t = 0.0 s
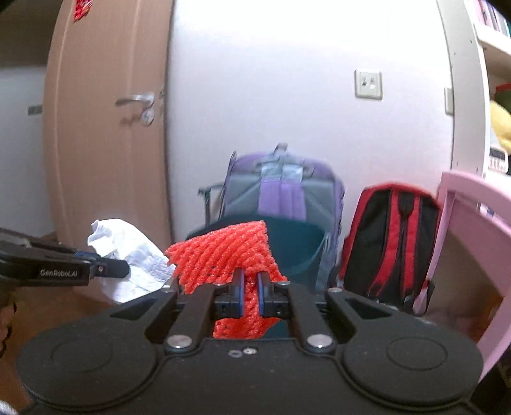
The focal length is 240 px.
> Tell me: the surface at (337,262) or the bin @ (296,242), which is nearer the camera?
The bin @ (296,242)
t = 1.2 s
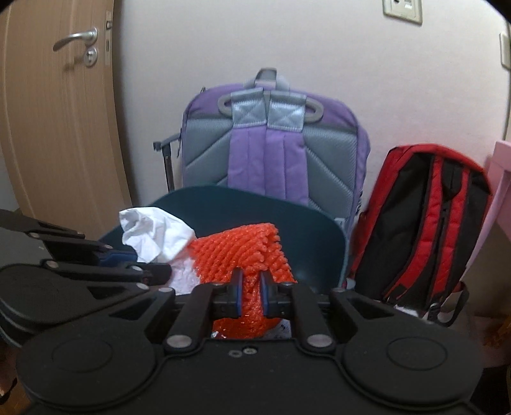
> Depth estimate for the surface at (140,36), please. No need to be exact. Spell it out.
Four hundred forty-eight millimetres
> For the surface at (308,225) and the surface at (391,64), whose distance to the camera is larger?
The surface at (391,64)
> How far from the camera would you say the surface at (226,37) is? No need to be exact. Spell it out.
Four hundred seven millimetres
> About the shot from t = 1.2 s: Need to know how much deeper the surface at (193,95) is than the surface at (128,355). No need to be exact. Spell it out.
Four hundred sixty millimetres
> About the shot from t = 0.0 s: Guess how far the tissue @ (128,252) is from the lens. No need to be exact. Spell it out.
One hundred ninety-nine millimetres
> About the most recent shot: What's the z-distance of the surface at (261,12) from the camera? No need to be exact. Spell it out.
Three hundred fifty-four millimetres
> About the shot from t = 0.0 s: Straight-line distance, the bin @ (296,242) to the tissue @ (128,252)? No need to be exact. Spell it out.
Three hundred seventy-five millimetres
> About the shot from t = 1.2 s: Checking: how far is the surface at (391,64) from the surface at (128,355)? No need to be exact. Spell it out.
Five hundred seventeen millimetres
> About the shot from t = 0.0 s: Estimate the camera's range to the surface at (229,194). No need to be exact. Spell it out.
Six hundred twenty-eight millimetres
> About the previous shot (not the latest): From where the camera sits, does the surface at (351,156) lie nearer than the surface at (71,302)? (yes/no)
Yes
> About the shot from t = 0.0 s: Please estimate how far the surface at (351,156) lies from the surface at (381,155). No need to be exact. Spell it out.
Ninety millimetres
